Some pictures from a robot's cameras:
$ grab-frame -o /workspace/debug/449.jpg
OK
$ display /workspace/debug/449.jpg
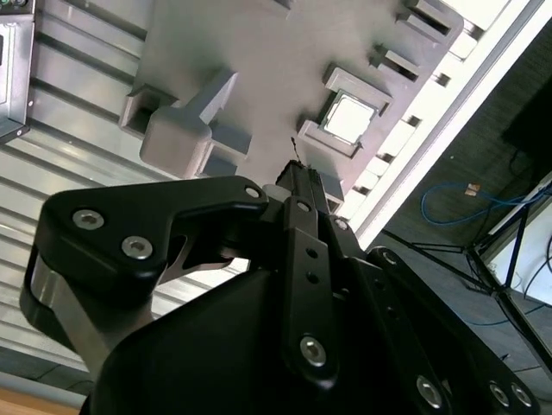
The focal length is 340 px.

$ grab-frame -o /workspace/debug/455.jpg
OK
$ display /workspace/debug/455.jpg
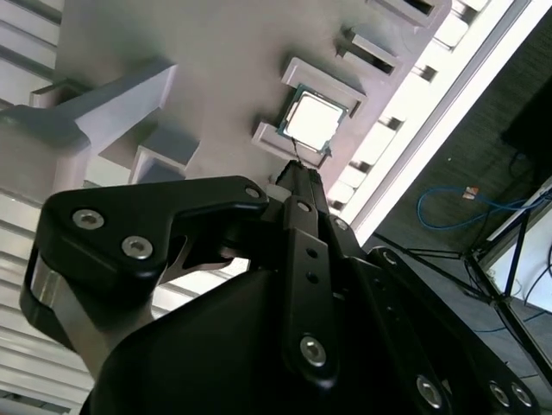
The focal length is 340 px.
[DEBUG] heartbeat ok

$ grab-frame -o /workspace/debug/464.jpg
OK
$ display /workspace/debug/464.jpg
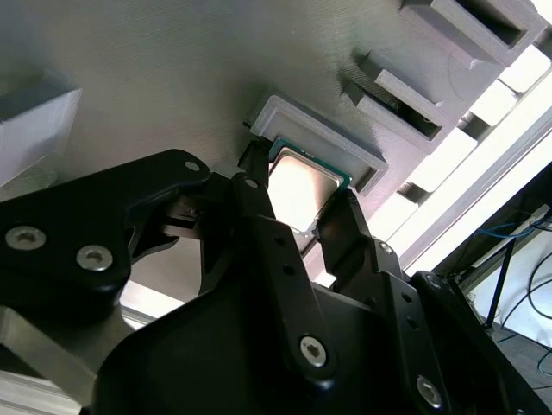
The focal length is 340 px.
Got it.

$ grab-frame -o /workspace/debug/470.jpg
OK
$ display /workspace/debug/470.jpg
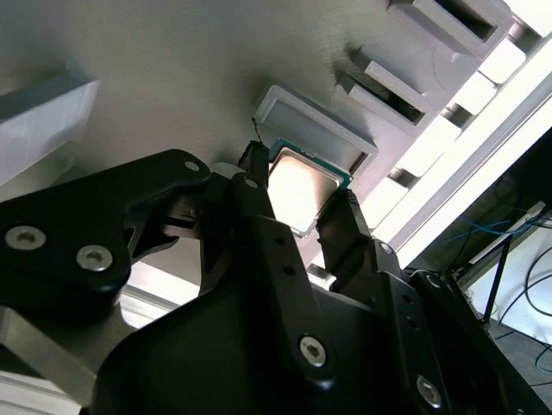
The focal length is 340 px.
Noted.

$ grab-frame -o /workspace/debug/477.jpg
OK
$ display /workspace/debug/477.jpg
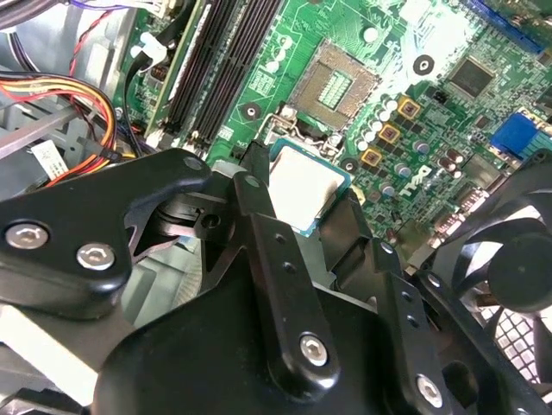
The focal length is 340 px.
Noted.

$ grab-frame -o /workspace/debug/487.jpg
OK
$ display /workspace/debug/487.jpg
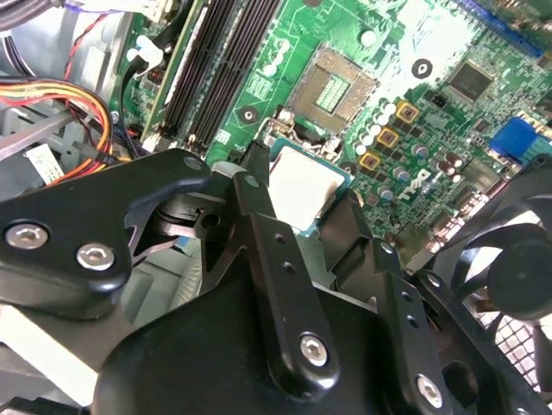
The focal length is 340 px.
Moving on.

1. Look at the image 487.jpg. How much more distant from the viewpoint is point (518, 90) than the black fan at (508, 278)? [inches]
Approximately 1.9 inches.
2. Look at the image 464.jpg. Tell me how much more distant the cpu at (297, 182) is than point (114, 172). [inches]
Approximately 2.1 inches.
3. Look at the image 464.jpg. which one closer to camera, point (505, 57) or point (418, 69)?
Point (505, 57).
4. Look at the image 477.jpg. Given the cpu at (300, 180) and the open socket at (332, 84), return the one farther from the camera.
The open socket.
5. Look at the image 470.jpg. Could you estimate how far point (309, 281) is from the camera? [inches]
Approximately 3.1 inches.
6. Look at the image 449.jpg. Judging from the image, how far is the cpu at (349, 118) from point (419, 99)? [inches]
Approximately 2.6 inches.
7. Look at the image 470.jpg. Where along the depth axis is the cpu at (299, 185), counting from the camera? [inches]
Approximately 5.7 inches.
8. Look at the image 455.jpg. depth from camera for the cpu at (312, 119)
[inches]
Approximately 9.2 inches.
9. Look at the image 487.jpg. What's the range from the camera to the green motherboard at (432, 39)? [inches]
Approximately 7.5 inches.
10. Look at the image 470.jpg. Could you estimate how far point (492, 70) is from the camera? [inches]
Approximately 6.1 inches.
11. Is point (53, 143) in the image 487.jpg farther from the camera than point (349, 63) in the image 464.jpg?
Yes.
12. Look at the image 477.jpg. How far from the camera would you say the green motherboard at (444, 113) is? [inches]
Approximately 8.4 inches.
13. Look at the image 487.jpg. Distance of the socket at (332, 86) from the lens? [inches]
Approximately 8.0 inches.
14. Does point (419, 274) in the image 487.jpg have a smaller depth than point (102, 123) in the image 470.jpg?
Yes.
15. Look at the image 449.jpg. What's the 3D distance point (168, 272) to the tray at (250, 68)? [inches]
Approximately 8.8 inches.
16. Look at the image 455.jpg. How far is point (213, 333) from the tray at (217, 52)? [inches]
Approximately 8.1 inches.
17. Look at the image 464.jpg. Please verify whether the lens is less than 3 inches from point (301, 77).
No.
